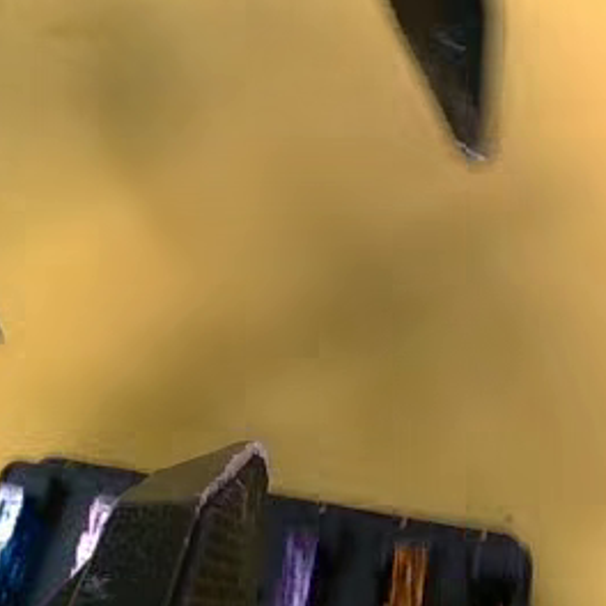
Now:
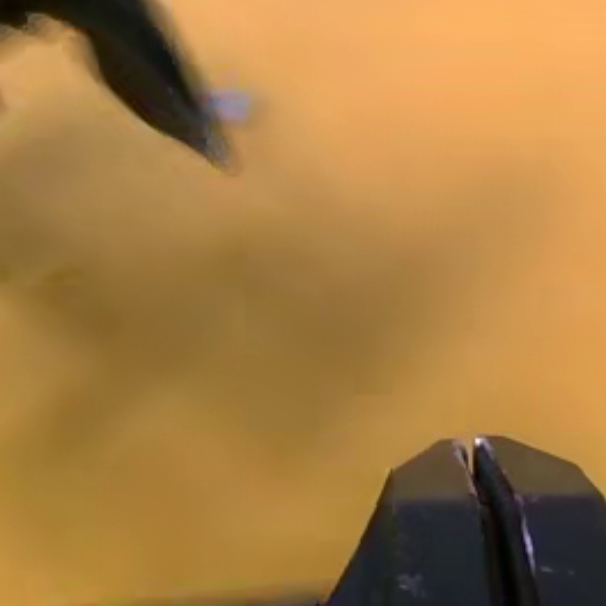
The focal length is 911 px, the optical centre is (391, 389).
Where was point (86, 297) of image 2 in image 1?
[100, 63]
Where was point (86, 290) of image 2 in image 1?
[101, 54]
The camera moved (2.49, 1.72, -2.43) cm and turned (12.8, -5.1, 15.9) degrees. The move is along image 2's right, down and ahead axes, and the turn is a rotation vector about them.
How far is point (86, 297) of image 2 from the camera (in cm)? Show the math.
Same point in image 1: (100, 63)
Lens distortion: small
With the camera's turn undone = (100, 63) rotated by (-12.8, 5.1, -15.9) degrees = (151, 356)
Shift in x = 151 − 86 = 65 px
Pixels from centre = 151 − 391 = -240 px
Depth = (focal length × move right − pixels from centre × move ahead) / shift = (911 × 2.49 − (-240) × (-2.43)) / 65 = (2268.39 − 583.2) / 65 = 1685.19 / 65 = 25.9 cm
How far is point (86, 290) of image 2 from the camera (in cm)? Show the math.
Same point in image 1: (101, 54)
Lens distortion: small
With the camera's turn undone = (101, 54) rotated by (-12.8, 5.1, -15.9) degrees = (151, 347)
Shift in x = 151 − 86 = 65 px
Pixels from centre = 151 − 391 = -240 px
Depth = (focal length × move right − pixels from centre × move ahead) / shift = (911 × 2.49 − (-240) × (-2.43)) / 65 = (2268.39 − 583.2) / 65 = 1685.19 / 65 = 25.9 cm
